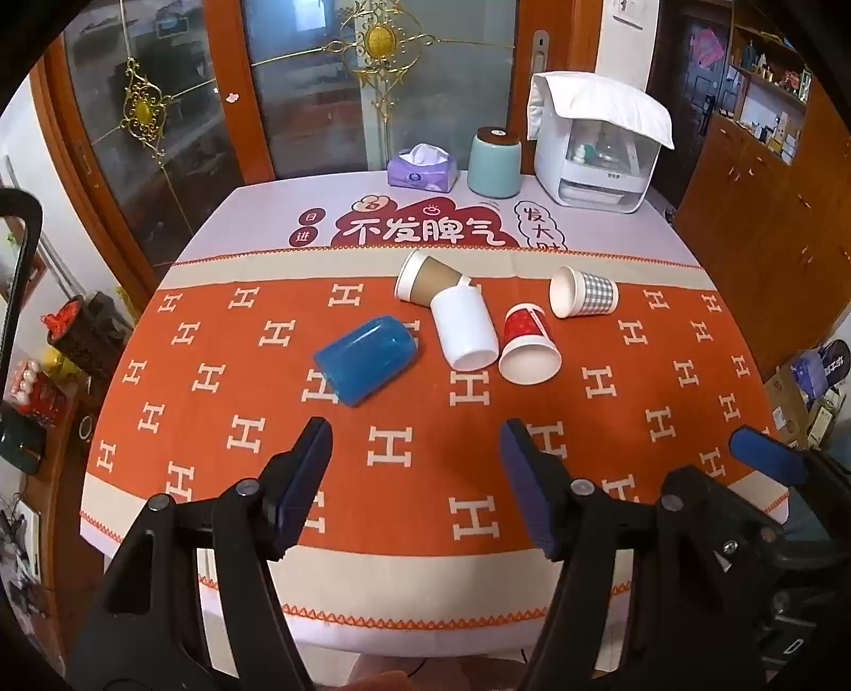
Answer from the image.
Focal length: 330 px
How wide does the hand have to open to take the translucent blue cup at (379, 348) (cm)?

6.8

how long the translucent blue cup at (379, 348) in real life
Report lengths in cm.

10.7

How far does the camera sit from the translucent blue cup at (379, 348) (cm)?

35.9

